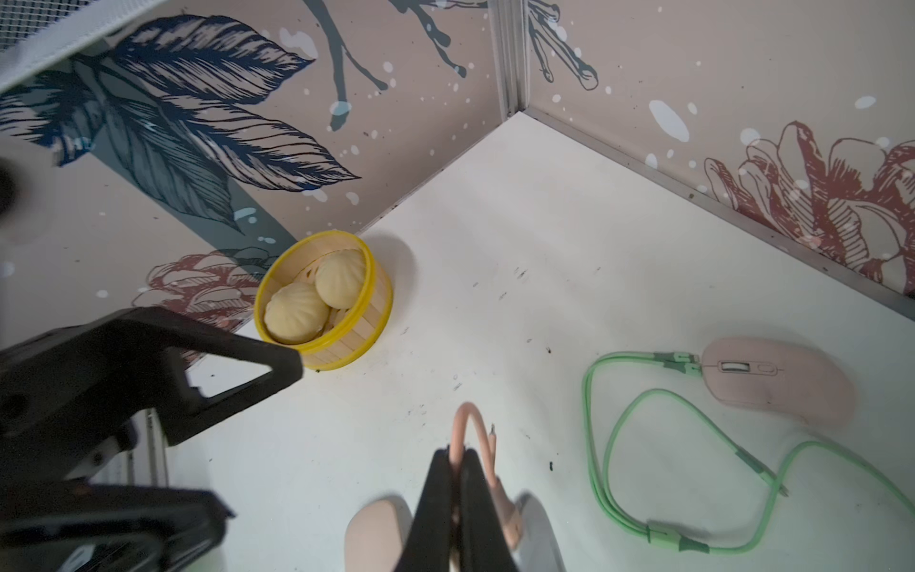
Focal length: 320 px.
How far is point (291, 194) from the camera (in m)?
0.48
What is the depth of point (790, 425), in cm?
27.9
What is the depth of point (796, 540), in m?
0.25
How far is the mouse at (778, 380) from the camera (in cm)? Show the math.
Real size ~ 5.8 cm
Edges: (771, 411), (787, 343)
Size in pixels = sqrt((787 - 771)**2 + (411 - 343)**2) = 70 px
Distance from the camera = focal length * real size / size in pixels = 320 * 5.8 / 70 = 26.5 cm
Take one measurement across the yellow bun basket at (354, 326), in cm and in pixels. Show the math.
Real size ~ 17.4 cm
Edges: (273, 264), (380, 333)
Size in pixels = sqrt((380 - 273)**2 + (333 - 264)**2) = 127 px
